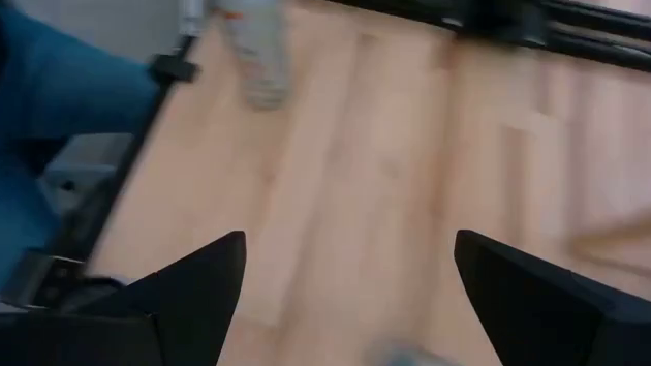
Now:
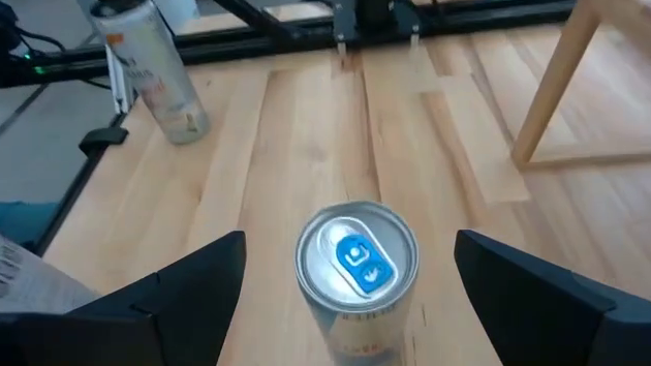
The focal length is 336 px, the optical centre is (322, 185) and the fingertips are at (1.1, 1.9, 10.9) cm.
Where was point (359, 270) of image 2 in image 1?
out of view
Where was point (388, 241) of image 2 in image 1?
out of view
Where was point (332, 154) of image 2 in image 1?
[405, 177]
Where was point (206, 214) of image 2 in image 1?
[275, 211]
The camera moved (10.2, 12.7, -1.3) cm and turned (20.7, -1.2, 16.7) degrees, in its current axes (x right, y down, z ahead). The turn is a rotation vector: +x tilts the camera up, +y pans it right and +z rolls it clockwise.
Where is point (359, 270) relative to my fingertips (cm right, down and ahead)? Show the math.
Same point in image 1: out of view, so can't triangulate
Depth by eye: about 13.4 cm
Right of the camera = (x - centre x) * depth / focal length = (359 - 322) * 13.4 / 336 = 1.5 cm
Down from the camera = (y - centre y) * depth / focal length = (270 - 185) * 13.4 / 336 = 3.4 cm
Offset = (right, down, depth) - fingertips = (1.5, 3.4, 13.4) - (1.1, 1.9, 10.9) = (0.4, 1.5, 2.5) cm
Between the fingers? no
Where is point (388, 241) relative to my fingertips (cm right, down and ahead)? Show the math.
Same point in image 1: out of view, so can't triangulate
Depth by eye: about 14.2 cm
Right of the camera = (x - centre x) * depth / focal length = (388 - 322) * 14.2 / 336 = 2.8 cm
Down from the camera = (y - centre y) * depth / focal length = (241 - 185) * 14.2 / 336 = 2.4 cm
Offset = (right, down, depth) - fingertips = (2.8, 2.4, 14.2) - (1.1, 1.9, 10.9) = (1.7, 0.5, 3.3) cm
Between the fingers? no
